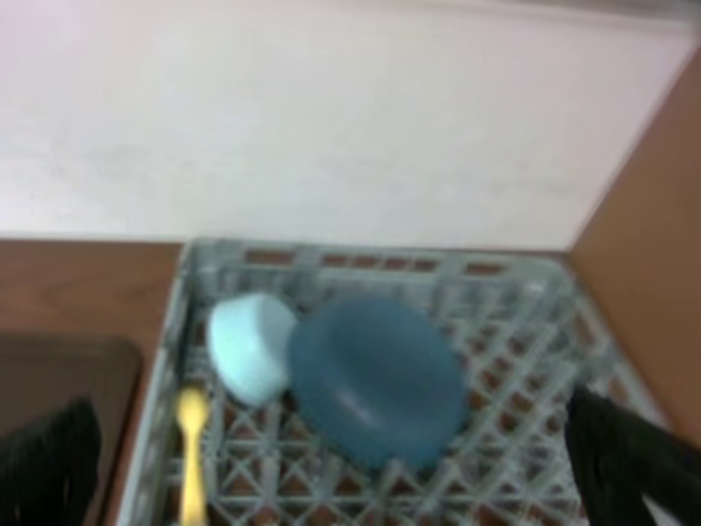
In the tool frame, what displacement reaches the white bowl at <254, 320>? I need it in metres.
left by 0.069; down by 0.176; forward by 0.328

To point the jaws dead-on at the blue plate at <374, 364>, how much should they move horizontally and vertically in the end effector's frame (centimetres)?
right by 4.8; down by 20.9

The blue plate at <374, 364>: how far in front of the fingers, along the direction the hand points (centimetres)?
30.2

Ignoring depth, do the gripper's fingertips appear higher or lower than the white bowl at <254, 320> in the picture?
Lower.

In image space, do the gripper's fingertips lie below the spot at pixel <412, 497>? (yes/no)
No.

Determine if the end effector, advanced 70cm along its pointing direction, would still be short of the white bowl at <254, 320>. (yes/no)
No.

